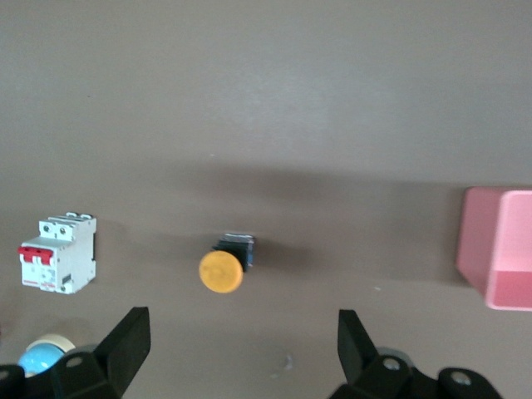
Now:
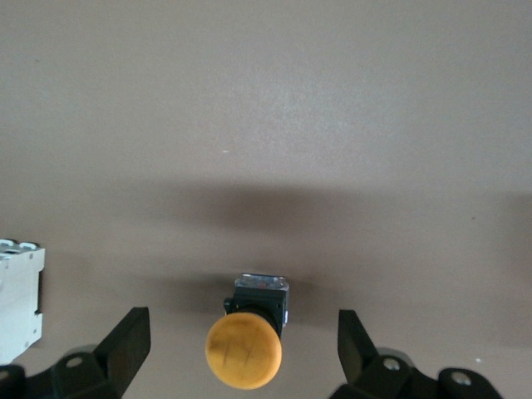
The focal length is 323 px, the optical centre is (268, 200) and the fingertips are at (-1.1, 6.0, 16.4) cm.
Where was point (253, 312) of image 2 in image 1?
[227, 252]
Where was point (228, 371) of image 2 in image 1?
[211, 282]
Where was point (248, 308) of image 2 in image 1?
[224, 250]
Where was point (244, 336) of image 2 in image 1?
[220, 263]
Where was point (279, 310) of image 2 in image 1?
[245, 253]
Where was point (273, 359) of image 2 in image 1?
[237, 276]
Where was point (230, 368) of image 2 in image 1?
[213, 280]
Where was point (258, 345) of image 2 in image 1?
[229, 268]
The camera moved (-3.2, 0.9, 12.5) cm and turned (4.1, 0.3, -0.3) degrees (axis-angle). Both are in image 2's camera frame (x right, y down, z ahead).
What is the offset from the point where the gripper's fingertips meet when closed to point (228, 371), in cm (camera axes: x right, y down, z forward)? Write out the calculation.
In image 1: (211, 282)
Lens distortion: small
Without the rotation = (211, 282) rotated by (-4.1, -0.3, 0.3) degrees = (208, 307)
Shift in y = 307 - 371 = -64 px
Pixels from centre = 307 - 200 = 107 px
Depth = (focal length × move down - pixels from centre × move ahead) / shift = (323 × 0.9 - 107 × 12.5) / (-64) = (290.7 - 1337.5) / (-64) = -1046.8 / (-64) = 16.4 cm
Right of the camera = (x - centre x) × depth / focal length = (228 - 268) × 16.4 / 323 = -2.0 cm
Down from the camera = (y - centre y) × depth / focal length = (371 - 200) × 16.4 / 323 = 8.7 cm
Offset = (right, down, depth) - fingertips = (-2.0, 8.7, 16.4) - (-1.1, 6.0, 16.4) = (-0.9, 2.7, 0.0) cm
Would closing now pinch that exact spot? no
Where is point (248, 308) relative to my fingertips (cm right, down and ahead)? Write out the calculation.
In image 1: (224, 250)
Lens distortion: small
Without the rotation = (224, 250) rotated by (-4.1, -0.3, 0.3) degrees = (221, 274)
Shift in y = 274 - 308 = -34 px
Pixels from centre = 274 - 200 = 74 px
Depth = (focal length × move down - pixels from centre × move ahead) / shift = (323 × 0.9 - 74 × 12.5) / (-34) = (290.7 - 925) / (-34) = -634.3 / (-34) = 18.7 cm
Right of the camera = (x - centre x) × depth / focal length = (248 - 268) × 18.7 / 323 = -1.2 cm
Down from the camera = (y - centre y) × depth / focal length = (308 - 200) × 18.7 / 323 = 6.3 cm
Offset = (right, down, depth) - fingertips = (-1.2, 6.3, 18.7) - (-1.1, 6.0, 16.4) = (-0.1, 0.3, 2.3) cm
Would closing now pinch that exact spot? no
